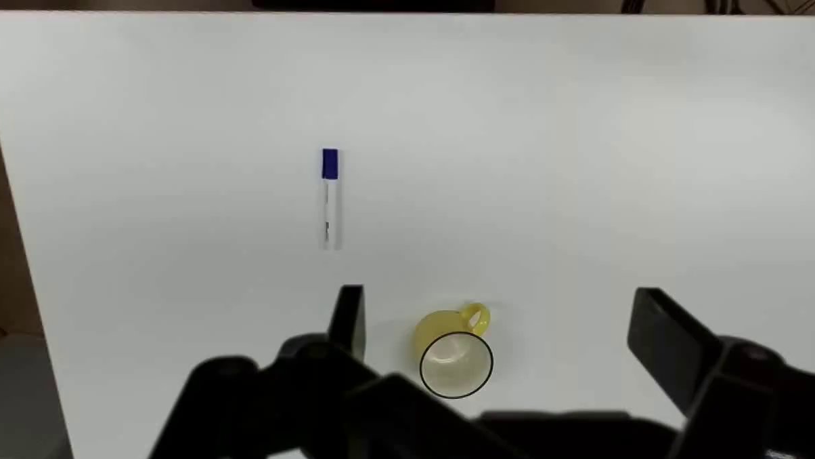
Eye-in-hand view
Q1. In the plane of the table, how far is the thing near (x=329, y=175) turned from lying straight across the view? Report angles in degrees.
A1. 88 deg

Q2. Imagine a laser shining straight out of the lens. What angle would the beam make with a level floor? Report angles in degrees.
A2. 74 deg

